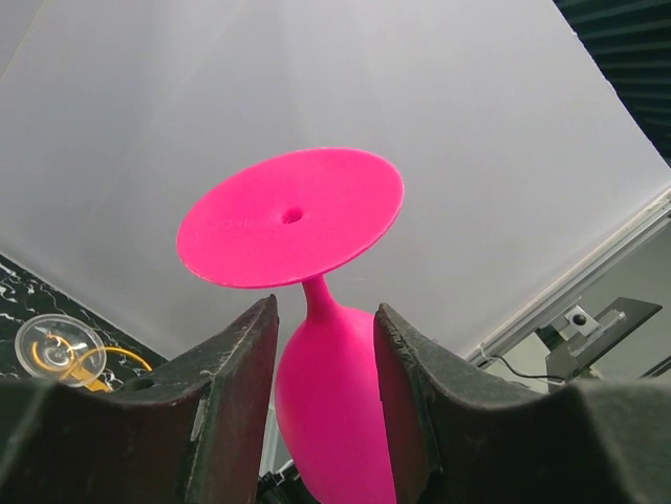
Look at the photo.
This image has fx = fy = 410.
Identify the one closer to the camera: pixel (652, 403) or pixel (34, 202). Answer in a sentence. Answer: That would be pixel (652, 403).
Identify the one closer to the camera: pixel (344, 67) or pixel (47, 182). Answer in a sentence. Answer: That would be pixel (344, 67).
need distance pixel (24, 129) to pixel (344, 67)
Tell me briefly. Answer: Around 58.0cm, point to point.
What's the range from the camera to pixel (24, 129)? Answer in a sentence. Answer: Pixel (24, 129) sits about 72.9cm away.
